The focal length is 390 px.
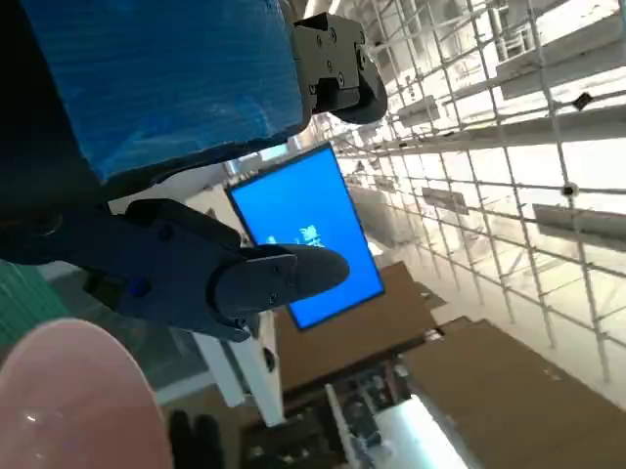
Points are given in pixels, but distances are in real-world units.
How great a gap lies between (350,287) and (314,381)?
2.640 m

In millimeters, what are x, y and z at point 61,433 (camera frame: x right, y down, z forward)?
(-199, 156, 301)

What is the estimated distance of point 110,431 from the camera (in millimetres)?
321

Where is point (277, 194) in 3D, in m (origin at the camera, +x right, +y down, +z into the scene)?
(-0.109, -0.133, 1.215)

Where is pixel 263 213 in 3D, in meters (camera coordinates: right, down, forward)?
(-0.153, -0.075, 1.220)

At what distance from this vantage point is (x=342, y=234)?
4.266 feet

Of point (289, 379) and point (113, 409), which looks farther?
point (289, 379)

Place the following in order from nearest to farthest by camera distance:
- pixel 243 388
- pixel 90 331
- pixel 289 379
pixel 90 331 < pixel 243 388 < pixel 289 379

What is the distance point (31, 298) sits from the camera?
373mm

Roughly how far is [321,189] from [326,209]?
70 millimetres

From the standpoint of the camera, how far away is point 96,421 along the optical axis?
1.039 ft

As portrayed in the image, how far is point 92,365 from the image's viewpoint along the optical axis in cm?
29.7

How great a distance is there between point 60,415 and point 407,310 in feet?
13.017

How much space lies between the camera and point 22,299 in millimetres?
358

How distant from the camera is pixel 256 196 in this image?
3.945 ft

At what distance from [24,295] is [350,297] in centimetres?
109.7

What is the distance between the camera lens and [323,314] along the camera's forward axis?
1358 mm

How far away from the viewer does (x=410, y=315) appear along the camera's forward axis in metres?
4.012

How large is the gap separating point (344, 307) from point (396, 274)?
9.489 feet

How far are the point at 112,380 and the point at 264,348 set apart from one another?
41.09 inches

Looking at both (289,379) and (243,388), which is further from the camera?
(289,379)

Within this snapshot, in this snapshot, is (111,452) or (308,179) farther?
(308,179)

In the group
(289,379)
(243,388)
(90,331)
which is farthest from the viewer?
(289,379)
